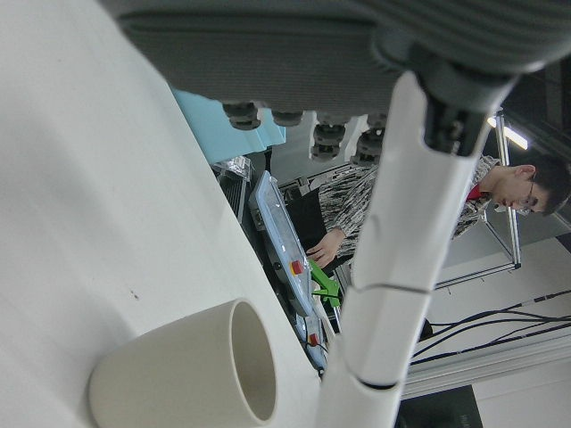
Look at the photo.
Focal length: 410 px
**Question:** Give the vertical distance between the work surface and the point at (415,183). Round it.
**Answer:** Approximately 21 cm

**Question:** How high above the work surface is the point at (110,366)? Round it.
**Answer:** Approximately 2 cm

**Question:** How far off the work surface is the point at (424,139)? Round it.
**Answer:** Approximately 22 cm

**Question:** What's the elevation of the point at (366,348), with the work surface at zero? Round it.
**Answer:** Approximately 19 cm

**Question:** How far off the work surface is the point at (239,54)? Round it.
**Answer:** Approximately 19 cm

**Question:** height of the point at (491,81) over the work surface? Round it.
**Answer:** Approximately 23 cm

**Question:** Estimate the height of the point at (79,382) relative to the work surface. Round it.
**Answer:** Approximately 0 cm

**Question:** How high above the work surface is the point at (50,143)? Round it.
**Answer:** Approximately 0 cm

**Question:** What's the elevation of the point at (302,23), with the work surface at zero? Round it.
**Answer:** Approximately 20 cm

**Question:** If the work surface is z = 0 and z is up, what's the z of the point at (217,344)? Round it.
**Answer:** Approximately 10 cm

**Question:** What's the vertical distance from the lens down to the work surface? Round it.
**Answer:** Approximately 20 cm

